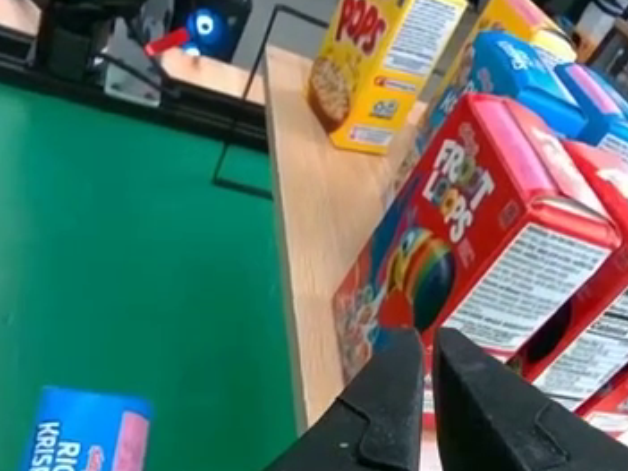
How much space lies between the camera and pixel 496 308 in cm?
19.2

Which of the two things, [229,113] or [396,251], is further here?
[229,113]

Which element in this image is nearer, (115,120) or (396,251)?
(396,251)

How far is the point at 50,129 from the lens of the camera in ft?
1.765

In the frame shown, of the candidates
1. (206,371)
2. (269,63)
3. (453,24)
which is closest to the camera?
(453,24)

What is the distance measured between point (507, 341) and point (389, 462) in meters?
0.157

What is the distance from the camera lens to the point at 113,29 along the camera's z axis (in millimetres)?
585

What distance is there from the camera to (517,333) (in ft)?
0.660

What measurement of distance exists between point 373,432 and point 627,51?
4144 mm

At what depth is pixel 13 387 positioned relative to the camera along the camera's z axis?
35.1 cm

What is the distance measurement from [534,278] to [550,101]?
120mm

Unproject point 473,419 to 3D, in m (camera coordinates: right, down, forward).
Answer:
(0.021, 0.024, 0.073)

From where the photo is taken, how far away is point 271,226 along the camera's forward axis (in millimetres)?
555

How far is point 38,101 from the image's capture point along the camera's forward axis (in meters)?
0.560

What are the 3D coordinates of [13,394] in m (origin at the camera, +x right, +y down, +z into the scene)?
(-0.170, 0.091, 0.347)

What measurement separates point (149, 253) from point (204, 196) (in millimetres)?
99

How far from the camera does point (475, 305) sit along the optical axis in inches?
7.50

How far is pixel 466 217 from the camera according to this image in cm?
19.5

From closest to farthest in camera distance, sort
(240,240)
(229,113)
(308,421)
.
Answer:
(308,421), (240,240), (229,113)

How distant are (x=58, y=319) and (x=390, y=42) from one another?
277mm

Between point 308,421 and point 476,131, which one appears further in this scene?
point 308,421

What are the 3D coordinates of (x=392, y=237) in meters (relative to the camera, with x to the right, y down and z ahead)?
(0.033, 0.001, 0.242)

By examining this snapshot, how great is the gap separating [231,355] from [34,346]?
0.124 m
